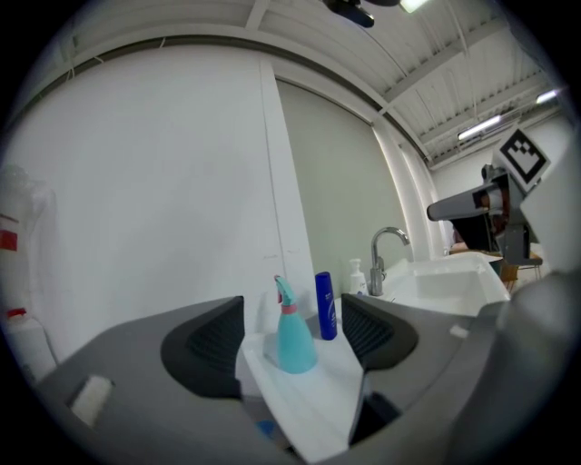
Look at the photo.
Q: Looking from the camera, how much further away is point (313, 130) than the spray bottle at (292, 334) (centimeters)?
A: 58.4 centimeters
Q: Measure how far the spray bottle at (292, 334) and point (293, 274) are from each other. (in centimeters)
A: 16.5 centimeters
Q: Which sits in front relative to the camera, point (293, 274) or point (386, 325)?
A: point (386, 325)
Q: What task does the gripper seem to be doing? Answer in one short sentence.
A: It seems to be reaching towards the teal spray bottle, perhaps to pick it up.
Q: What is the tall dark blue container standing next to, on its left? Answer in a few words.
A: a teal spray bottle
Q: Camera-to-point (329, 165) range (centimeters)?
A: 78.2 centimeters
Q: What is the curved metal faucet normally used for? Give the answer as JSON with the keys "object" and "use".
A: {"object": "faucet", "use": "running water into a sink"}
